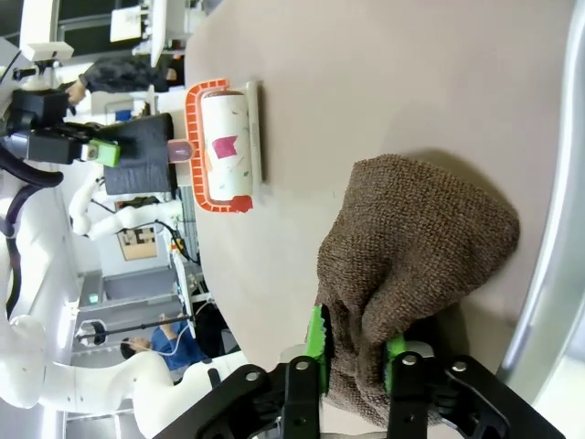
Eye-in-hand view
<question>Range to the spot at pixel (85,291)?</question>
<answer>4937 mm</answer>
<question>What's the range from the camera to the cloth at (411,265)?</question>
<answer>111 mm</answer>
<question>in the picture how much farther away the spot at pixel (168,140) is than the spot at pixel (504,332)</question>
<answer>191 mm</answer>
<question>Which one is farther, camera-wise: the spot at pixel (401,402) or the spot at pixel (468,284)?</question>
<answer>the spot at pixel (468,284)</answer>
